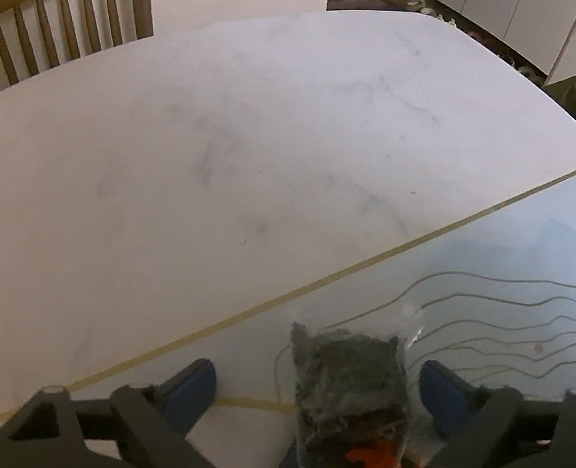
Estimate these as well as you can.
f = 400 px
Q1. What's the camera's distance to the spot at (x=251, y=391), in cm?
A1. 14.9 cm

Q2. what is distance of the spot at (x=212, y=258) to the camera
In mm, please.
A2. 184 mm

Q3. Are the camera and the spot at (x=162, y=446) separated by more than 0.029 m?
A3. yes

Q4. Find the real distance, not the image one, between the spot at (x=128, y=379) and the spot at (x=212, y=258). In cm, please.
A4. 6.8 cm

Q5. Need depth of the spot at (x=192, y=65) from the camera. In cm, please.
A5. 28.4 cm

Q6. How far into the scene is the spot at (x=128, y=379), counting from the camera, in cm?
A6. 14.8 cm

